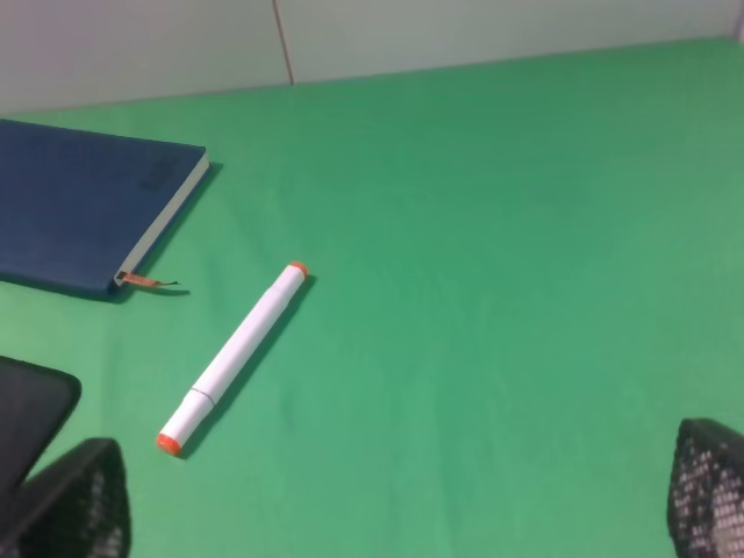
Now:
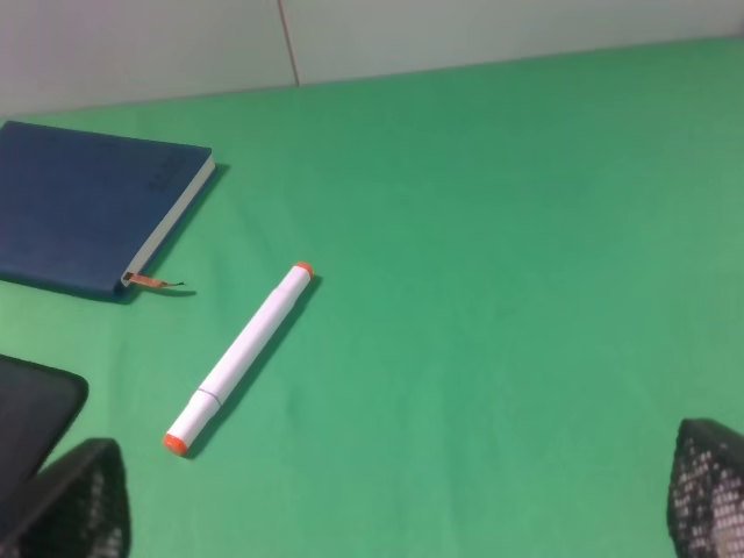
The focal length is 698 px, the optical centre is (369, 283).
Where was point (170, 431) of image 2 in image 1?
[163, 431]
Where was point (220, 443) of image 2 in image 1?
[213, 442]
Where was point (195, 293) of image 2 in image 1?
[189, 292]
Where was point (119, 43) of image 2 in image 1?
[112, 42]
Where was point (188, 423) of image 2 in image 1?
[182, 423]
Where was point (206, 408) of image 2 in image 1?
[199, 408]
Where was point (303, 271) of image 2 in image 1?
[298, 270]
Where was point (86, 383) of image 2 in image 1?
[79, 382]
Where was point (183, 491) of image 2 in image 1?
[176, 490]
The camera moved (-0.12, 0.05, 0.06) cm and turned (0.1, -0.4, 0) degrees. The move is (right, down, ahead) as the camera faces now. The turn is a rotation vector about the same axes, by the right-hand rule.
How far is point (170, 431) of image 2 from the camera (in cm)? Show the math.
In image 1: (163, 431)
Lens distortion: small
Without the rotation = (163, 431) rotated by (-0.1, 0.4, 0) degrees = (168, 432)
Parallax in x = 168 - 170 = -2 px, too small to triangulate
Estimated depth ≈ 40.9 cm
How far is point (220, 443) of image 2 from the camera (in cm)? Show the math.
In image 1: (213, 442)
Lens distortion: small
Without the rotation = (213, 442) rotated by (-0.1, 0.4, 0) degrees = (218, 443)
Parallax in x = 218 - 220 = -2 px, too small to triangulate
Estimated depth ≈ 41.2 cm
